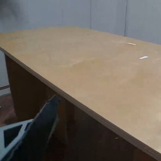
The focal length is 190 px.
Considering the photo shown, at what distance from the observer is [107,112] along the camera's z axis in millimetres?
365

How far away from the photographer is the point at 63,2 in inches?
83.33

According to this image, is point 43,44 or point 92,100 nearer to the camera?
point 92,100

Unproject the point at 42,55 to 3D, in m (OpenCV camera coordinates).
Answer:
(-0.144, -0.093, 0.727)

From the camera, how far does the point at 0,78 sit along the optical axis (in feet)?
6.615

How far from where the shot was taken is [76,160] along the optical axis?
123.3 centimetres

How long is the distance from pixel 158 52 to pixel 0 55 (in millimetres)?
1647

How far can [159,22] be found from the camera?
5.990 ft

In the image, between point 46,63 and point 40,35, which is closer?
point 46,63

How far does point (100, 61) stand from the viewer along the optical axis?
2.135ft

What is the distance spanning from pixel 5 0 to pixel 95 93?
5.635 feet

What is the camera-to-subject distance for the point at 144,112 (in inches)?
14.02

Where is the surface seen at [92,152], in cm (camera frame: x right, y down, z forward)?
(6.7, 48.7, 127.0)

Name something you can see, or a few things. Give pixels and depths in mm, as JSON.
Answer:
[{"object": "wooden cabinet", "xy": [122, 78], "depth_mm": 508}]

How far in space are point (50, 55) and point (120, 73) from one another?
303 millimetres

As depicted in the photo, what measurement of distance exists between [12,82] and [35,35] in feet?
1.152

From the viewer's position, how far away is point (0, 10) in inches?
70.33

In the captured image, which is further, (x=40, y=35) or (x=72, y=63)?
(x=40, y=35)
